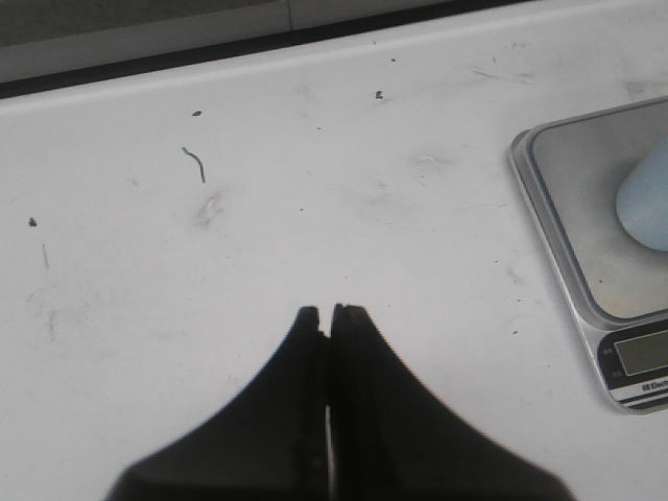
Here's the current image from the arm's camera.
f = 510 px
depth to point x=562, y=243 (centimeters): 33.8
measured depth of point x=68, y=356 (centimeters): 34.9
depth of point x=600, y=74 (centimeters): 42.6
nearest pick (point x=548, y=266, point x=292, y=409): point x=292, y=409
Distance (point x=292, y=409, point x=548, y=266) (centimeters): 33.4
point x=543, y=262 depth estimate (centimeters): 37.1
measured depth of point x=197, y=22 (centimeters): 39.0
